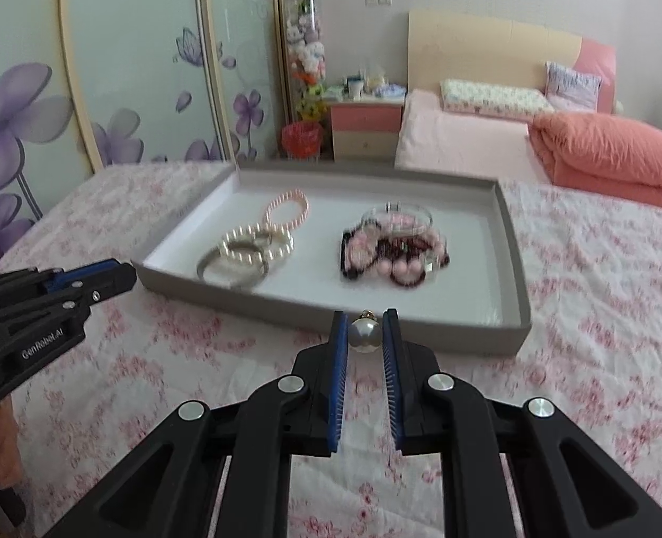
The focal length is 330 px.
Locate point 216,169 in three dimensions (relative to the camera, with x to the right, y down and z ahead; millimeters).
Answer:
(-182, -151, 472)

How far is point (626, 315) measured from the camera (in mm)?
196

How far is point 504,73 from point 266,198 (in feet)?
6.609

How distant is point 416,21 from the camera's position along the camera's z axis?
5.072 feet

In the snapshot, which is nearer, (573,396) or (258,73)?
(573,396)

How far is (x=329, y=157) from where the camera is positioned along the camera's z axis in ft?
6.939

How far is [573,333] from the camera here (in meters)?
0.198

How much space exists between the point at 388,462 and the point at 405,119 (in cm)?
167.9

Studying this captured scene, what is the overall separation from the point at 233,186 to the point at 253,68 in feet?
5.530

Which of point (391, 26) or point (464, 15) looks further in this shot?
point (391, 26)

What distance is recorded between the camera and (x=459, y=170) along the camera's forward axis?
103.4 cm

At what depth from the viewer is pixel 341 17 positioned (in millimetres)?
1684

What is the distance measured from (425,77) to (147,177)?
189.2 centimetres

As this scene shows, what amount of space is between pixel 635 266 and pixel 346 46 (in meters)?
2.189

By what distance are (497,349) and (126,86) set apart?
1.327 metres

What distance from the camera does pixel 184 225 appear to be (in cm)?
32.8

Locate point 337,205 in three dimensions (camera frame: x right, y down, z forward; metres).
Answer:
(0.006, -0.069, 0.353)

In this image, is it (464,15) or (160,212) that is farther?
(464,15)

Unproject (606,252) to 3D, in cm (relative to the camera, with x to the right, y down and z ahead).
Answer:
(28.9, -1.0, 25.5)

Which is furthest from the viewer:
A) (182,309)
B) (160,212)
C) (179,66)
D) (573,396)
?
(179,66)

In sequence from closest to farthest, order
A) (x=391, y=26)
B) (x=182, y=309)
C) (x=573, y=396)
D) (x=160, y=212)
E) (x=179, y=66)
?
1. (x=573, y=396)
2. (x=182, y=309)
3. (x=160, y=212)
4. (x=179, y=66)
5. (x=391, y=26)

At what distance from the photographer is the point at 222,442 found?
0.066 meters

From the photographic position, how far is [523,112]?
1.353 meters
